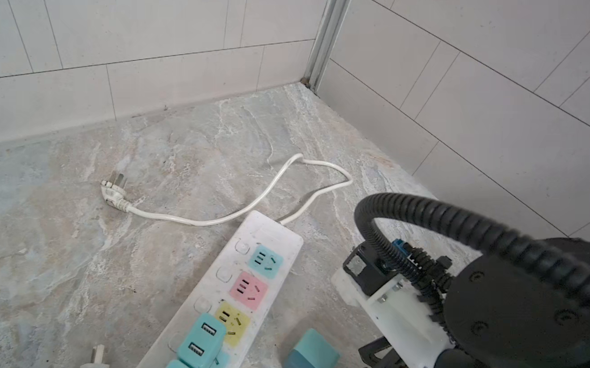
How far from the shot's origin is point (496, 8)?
1.728 ft

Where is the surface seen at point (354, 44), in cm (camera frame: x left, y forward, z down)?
(-11.3, 68.7, -26.2)

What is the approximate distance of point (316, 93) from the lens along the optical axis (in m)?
0.78

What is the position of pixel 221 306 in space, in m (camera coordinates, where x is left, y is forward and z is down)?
(0.074, 0.282, 0.116)

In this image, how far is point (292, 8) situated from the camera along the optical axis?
0.61m

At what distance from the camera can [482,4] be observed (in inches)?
21.11

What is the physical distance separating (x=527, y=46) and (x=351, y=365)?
0.49 metres

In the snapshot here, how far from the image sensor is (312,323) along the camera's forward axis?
1.096 feet

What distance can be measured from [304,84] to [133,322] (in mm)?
620

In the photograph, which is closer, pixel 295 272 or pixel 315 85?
pixel 295 272

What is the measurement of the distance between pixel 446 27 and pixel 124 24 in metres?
0.50

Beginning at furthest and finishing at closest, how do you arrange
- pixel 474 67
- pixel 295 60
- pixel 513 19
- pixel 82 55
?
pixel 295 60
pixel 474 67
pixel 513 19
pixel 82 55

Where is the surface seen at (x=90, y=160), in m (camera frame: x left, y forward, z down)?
(0.287, 0.390, -0.032)

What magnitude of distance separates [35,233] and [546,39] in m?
0.70

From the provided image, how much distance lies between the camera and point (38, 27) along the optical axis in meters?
0.36

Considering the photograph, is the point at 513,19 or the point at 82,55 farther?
the point at 513,19

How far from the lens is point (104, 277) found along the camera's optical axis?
0.950 feet

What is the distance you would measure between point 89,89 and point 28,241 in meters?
0.24

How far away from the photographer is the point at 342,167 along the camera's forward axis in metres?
0.55

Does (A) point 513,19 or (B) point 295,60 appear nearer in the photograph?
(A) point 513,19

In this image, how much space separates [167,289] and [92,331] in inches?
3.16

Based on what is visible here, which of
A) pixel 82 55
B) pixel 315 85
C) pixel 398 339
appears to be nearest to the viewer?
pixel 398 339

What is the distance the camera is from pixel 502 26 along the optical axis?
52.6 cm
